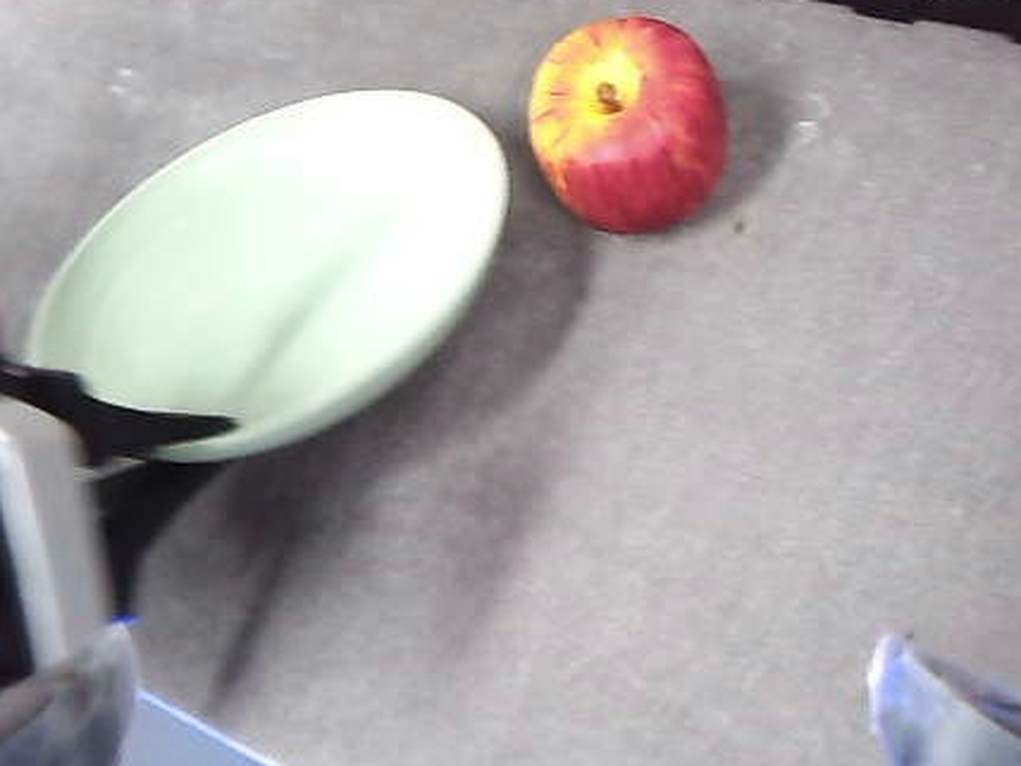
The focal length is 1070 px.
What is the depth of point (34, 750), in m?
0.105
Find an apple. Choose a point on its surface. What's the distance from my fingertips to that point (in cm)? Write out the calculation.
Where the fingertips would meet: at (511, 667), depth: about 13.4 cm
Apple: at (628, 110), depth: about 37.0 cm
Forward = object depth - fingertip depth = 37.0 - 13.4 = 23.6 cm
Right of the fingertips: about 4.0 cm
Down from the fingertips: about -14.6 cm
Total distance = sqrt(forward^2 + right^2 + down^2) = sqrt(23.6^2 + 4.0^2 + (-14.6)^2) = 28.0 cm
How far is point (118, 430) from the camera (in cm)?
32.9
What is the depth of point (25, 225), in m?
0.519
